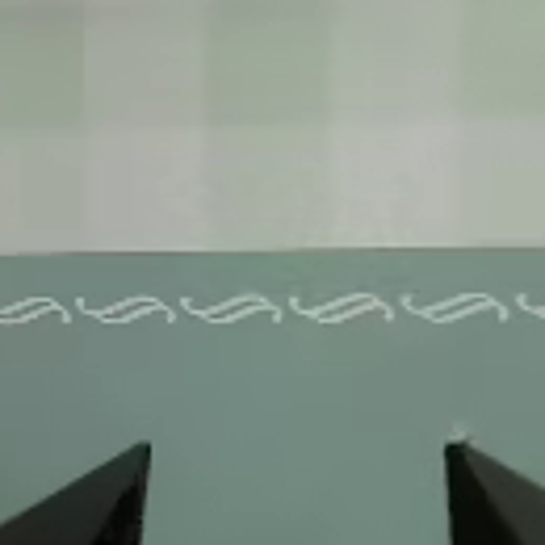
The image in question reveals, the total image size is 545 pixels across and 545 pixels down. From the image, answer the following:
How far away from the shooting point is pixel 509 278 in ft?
0.994

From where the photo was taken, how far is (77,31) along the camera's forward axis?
320mm

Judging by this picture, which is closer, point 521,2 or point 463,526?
point 463,526

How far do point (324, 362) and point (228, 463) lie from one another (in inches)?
1.84

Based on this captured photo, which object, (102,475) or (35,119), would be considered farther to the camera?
(35,119)

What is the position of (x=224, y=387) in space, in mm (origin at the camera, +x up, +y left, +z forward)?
(-38, 16, 318)

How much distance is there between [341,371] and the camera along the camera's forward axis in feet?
1.025

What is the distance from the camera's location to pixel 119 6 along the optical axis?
1.042 ft

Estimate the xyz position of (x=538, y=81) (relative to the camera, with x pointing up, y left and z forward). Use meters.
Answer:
(0.059, -0.083, 0.298)

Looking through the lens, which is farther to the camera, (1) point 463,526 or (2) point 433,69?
(2) point 433,69

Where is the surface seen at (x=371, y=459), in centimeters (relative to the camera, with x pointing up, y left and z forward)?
(-6.1, -3.2, 31.2)

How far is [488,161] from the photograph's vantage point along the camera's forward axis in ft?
0.991

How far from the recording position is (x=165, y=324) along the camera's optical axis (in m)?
0.321

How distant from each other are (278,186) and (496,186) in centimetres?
7.0

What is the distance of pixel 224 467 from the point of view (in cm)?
31.9

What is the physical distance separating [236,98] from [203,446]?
115 mm

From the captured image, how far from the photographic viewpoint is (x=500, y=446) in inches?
12.04

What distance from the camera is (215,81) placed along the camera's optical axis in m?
0.314

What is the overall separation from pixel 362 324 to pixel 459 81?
83mm

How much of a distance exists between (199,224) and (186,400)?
5.9cm
